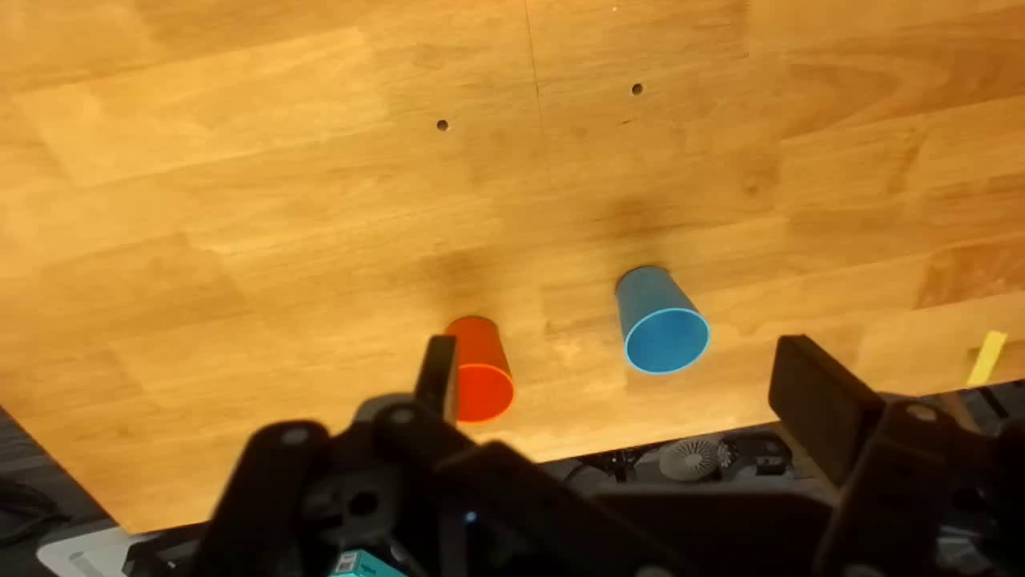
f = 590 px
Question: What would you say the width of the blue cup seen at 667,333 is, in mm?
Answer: 75 millimeters

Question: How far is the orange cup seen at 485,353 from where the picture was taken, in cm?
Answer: 54.5 centimeters

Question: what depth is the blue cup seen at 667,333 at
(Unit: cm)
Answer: 57.9 centimeters

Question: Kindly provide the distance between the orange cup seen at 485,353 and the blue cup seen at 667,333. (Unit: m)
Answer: 0.181 meters

